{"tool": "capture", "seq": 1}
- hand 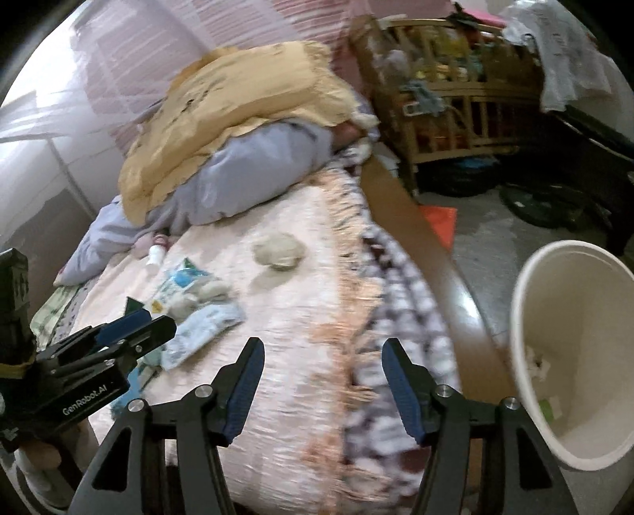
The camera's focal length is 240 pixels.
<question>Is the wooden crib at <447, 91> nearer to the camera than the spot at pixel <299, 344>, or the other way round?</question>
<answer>the spot at pixel <299, 344></answer>
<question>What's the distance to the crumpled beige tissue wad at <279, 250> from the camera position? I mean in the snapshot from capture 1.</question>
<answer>28.4 centimeters</answer>
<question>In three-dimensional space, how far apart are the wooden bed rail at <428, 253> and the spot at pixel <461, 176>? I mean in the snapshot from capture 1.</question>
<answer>88.8 centimeters</answer>
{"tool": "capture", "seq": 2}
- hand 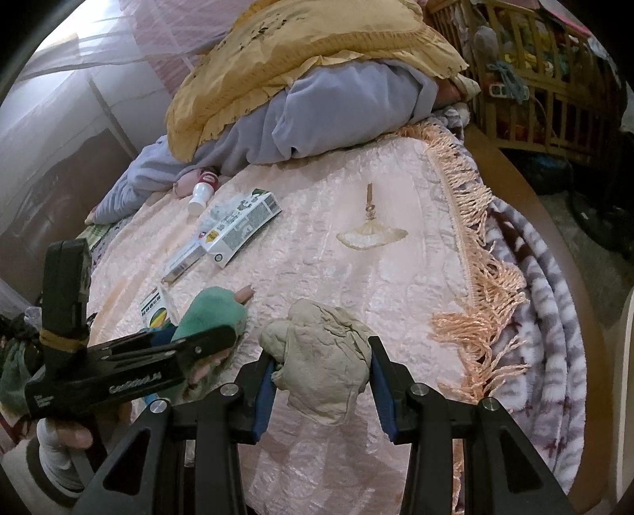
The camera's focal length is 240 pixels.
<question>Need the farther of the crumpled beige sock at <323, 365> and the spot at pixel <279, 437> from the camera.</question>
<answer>the spot at pixel <279, 437></answer>
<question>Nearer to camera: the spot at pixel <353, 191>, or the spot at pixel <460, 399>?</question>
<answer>the spot at pixel <460, 399></answer>
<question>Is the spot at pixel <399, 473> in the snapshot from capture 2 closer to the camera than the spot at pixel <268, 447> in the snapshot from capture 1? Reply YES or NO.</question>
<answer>YES</answer>
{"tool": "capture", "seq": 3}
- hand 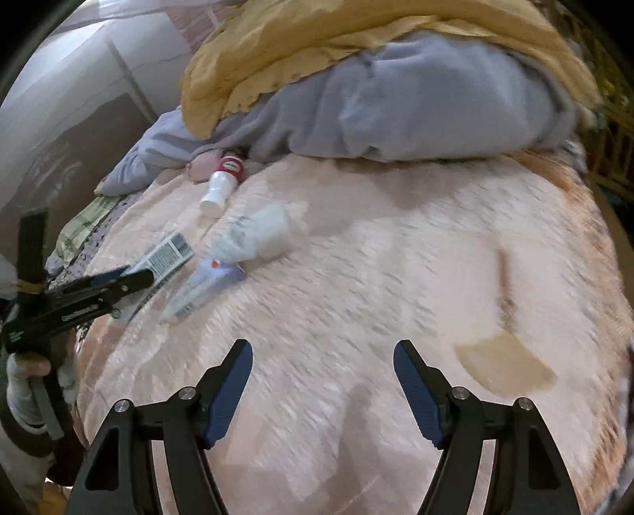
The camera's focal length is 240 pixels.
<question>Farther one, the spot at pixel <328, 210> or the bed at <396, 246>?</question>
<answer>the spot at pixel <328, 210></answer>
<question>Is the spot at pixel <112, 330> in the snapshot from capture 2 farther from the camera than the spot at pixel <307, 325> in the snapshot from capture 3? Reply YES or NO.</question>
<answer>YES</answer>
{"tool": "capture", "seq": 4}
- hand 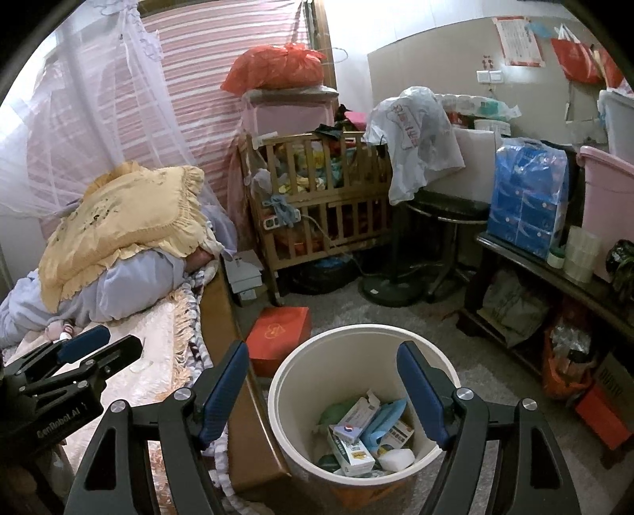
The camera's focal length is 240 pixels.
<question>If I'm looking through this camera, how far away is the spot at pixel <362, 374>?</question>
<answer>44.3 centimeters</answer>
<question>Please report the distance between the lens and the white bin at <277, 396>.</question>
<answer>30.6 centimeters</answer>
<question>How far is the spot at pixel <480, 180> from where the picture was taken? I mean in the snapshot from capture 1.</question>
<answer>85.7 centimeters</answer>
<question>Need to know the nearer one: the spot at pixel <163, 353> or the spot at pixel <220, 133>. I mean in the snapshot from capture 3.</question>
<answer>the spot at pixel <163, 353></answer>
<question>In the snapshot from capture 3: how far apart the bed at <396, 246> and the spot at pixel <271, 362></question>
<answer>13.8 centimeters</answer>
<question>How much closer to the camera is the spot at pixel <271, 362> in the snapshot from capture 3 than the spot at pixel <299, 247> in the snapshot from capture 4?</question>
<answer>101.8 centimeters</answer>
